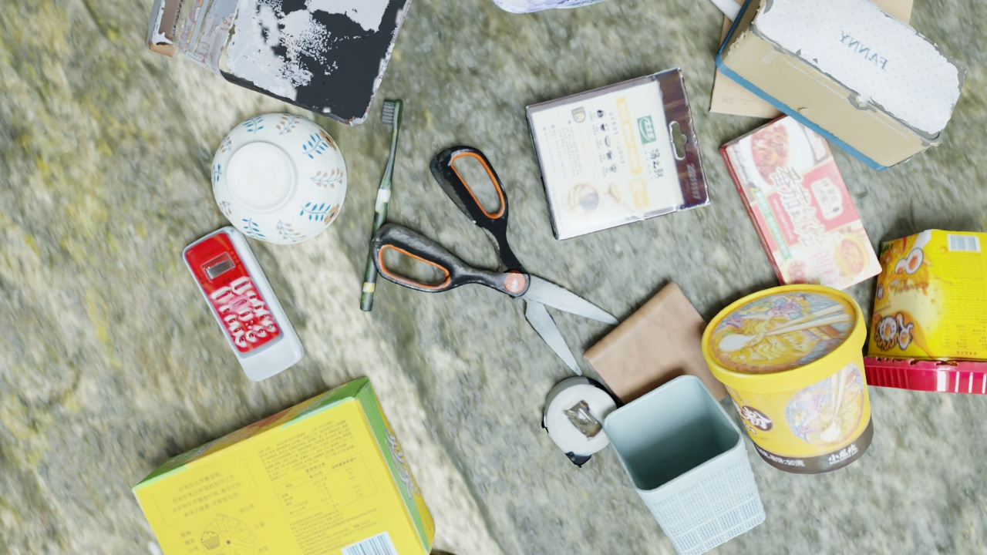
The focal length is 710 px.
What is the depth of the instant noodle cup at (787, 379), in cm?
56.6
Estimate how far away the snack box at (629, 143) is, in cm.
58.3
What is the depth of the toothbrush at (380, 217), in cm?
61.4
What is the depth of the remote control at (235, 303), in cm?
62.3
